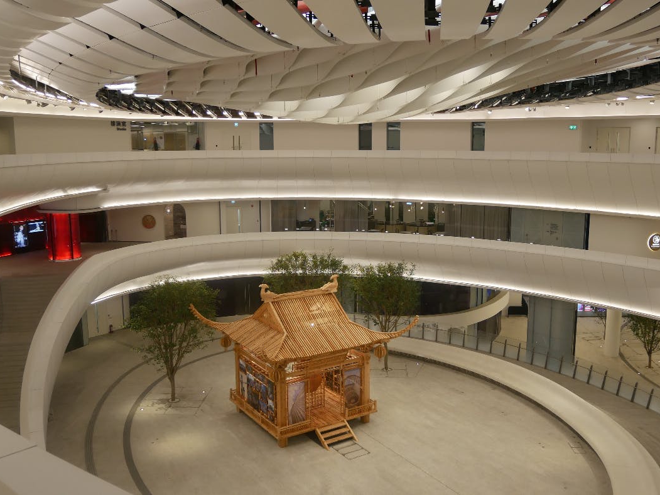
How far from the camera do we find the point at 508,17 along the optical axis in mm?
9325

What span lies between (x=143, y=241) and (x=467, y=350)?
1818cm

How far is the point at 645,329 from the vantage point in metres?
27.4

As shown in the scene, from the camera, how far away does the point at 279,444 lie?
1950cm

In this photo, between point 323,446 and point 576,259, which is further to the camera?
point 576,259

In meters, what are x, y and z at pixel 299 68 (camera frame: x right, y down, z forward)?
(-0.78, -4.56, 16.81)

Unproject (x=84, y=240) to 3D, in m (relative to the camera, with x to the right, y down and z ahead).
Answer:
(-12.84, -0.38, 35.16)

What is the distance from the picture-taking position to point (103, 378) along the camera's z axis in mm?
24697

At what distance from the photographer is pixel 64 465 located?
238 cm

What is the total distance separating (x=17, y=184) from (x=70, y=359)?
837 centimetres

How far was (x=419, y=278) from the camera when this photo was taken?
97.6 ft

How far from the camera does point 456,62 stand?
16676 mm

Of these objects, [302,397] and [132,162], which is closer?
[302,397]

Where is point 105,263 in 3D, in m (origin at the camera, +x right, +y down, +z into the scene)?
(-8.21, 0.59, 24.52)

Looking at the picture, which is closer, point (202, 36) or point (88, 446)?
point (202, 36)

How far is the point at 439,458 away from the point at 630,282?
954 cm

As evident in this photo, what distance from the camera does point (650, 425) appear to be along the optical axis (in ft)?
69.4

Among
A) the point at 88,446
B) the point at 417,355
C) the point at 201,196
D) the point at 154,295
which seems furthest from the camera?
the point at 201,196

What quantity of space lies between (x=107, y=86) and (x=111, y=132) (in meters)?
13.4

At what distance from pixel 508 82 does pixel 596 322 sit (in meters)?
21.0

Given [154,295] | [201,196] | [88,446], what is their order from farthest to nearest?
[201,196] > [154,295] > [88,446]

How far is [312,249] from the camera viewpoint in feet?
101

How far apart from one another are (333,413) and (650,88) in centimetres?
1362
